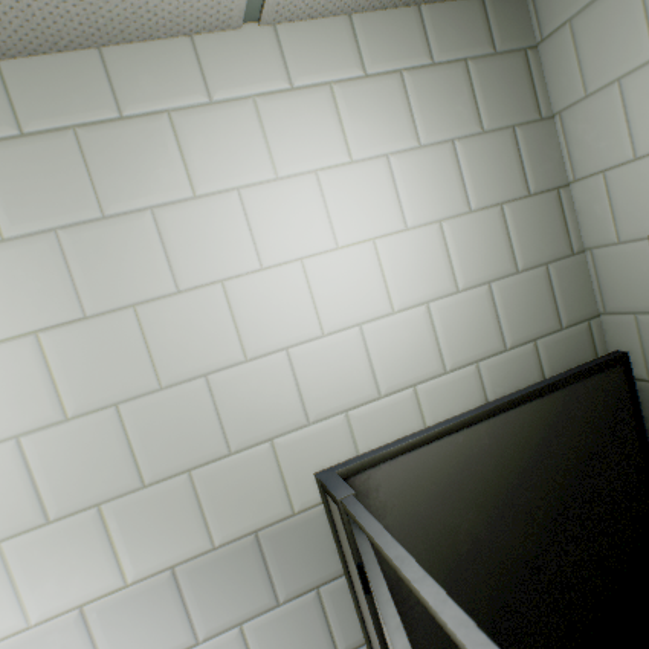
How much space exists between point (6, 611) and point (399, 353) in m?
1.30

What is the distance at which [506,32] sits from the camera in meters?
1.70

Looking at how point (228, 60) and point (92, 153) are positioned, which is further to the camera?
point (228, 60)

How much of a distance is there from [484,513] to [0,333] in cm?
152

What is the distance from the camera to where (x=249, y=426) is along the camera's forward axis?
147 centimetres

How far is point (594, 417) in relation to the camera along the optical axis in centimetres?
169

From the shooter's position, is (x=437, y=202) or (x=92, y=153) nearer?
(x=92, y=153)

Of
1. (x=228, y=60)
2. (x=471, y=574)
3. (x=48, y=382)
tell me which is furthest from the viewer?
(x=471, y=574)

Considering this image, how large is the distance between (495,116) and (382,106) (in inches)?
16.6

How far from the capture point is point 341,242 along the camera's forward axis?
1542 mm

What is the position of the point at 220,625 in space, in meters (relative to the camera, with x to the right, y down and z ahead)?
(-0.31, 0.90, 1.45)

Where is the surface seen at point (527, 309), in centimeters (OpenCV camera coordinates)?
(73, -5, 173)

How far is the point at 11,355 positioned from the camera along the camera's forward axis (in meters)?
1.30

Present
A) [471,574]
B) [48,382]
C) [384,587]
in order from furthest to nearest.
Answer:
1. [471,574]
2. [48,382]
3. [384,587]

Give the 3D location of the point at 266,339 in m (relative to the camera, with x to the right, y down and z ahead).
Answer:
(-0.17, 0.05, 1.48)

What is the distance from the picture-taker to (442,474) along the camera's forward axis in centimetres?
153

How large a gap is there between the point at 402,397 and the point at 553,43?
1.32m

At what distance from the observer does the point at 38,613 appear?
1.32 meters

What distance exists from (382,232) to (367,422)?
61cm

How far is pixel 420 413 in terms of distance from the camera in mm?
1621

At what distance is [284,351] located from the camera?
1.50 meters

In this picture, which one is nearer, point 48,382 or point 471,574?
point 48,382

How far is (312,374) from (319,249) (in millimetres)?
390
